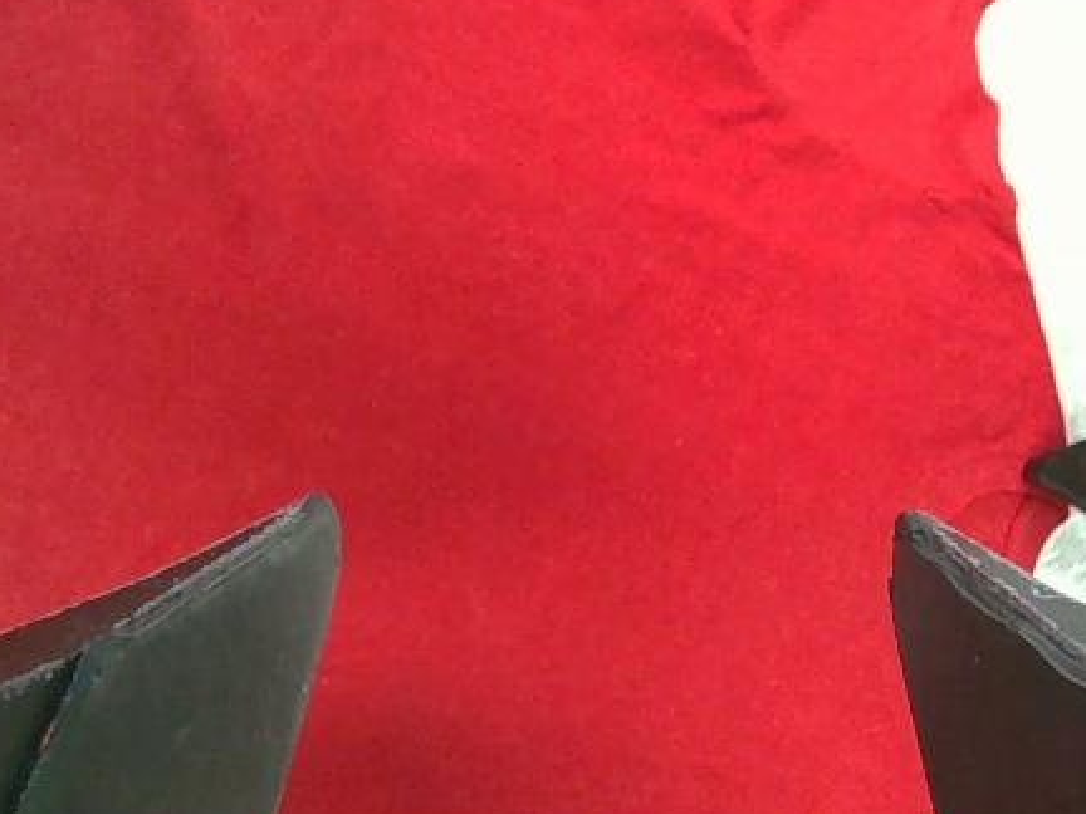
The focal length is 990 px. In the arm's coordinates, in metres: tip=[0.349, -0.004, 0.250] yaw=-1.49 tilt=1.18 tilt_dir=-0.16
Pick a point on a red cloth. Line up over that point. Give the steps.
Red cloth: at (287, 162)
Spot straight below the gripper: (311, 591)
Gap right in the picture ≈ -0.024 m
Gap up in the picture ≈ 0.158 m
Picture right, in the arm's axes = (cos(yaw), sin(yaw)) = (cos(-1.49), sin(-1.49)) = (0.081, -0.997)
Picture up, in the arm's axes = (-sin(yaw), cos(yaw)) = (0.997, 0.081)
Move = gap right × picture right + gap up × picture up = -0.024 × (0.081, -0.997) + 0.158 × (0.997, 0.081) = (0.156, 0.037) m
New position = tip + move = (0.349, -0.004) + (0.156, 0.037) = (0.505, 0.033) m
Length of the move = √(0.156² + 0.037²) = 0.160 m
Lined up before moving (within 0.02 m)? 0.160 ≥ 0.02, so no
